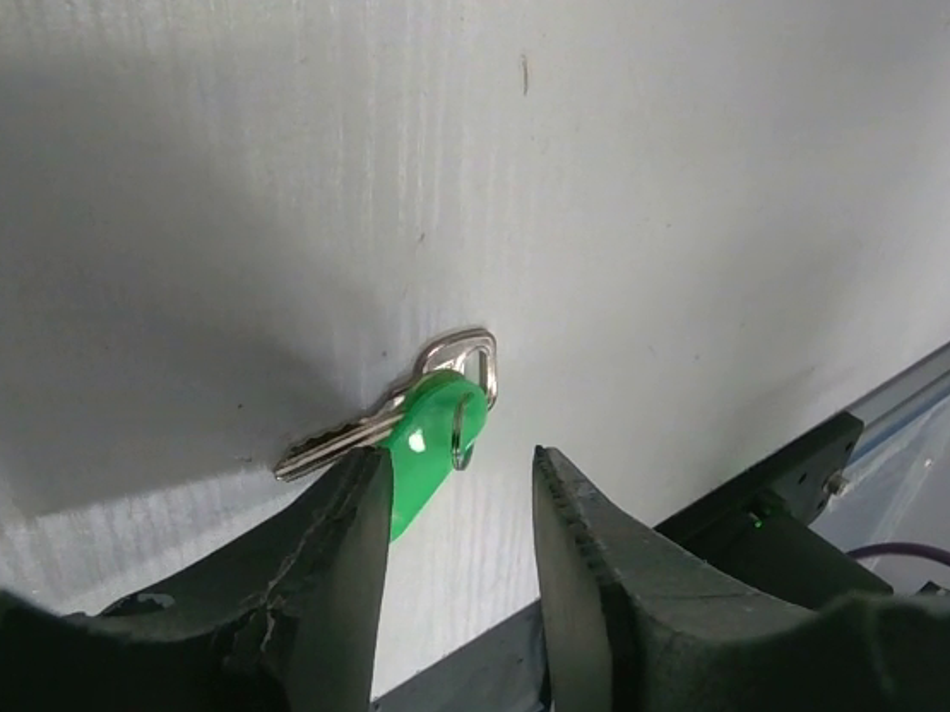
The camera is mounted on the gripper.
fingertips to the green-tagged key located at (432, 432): 1.4 centimeters
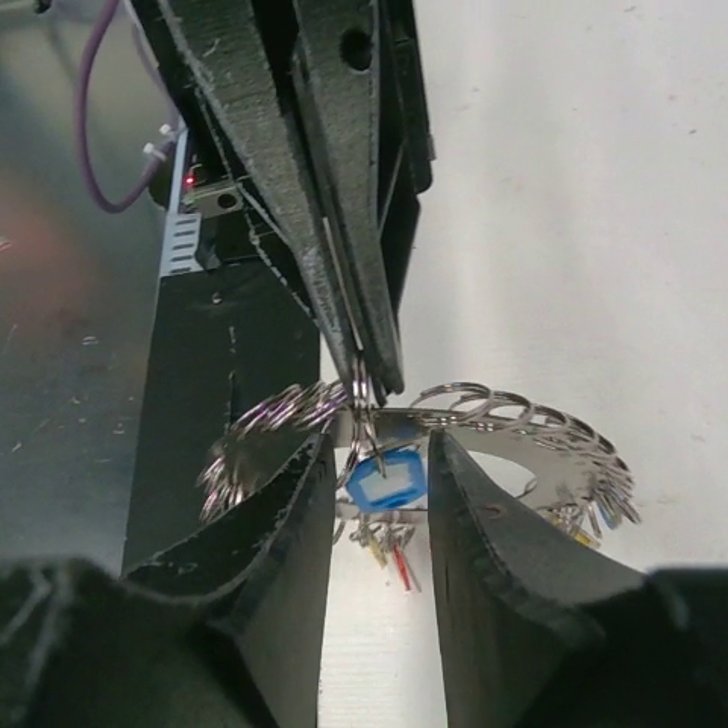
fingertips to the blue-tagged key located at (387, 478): 2.5 centimeters
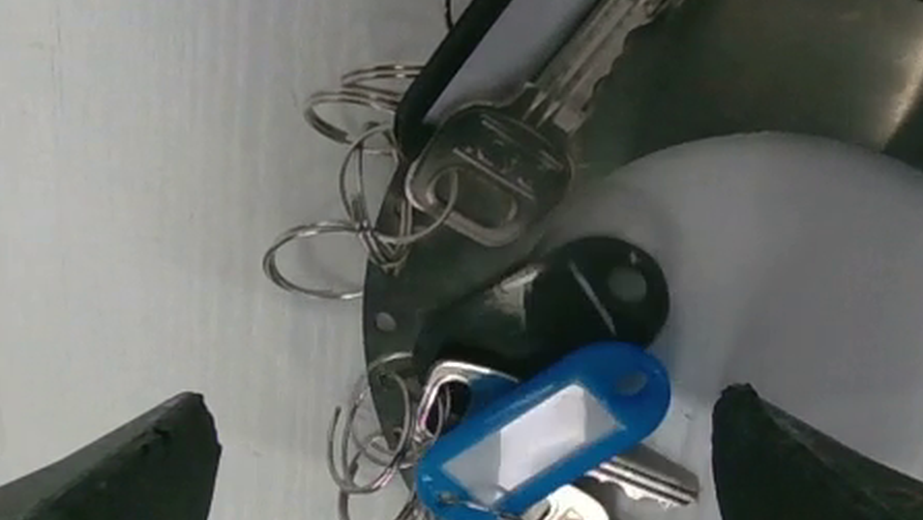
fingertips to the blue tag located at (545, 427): 1.4 centimeters
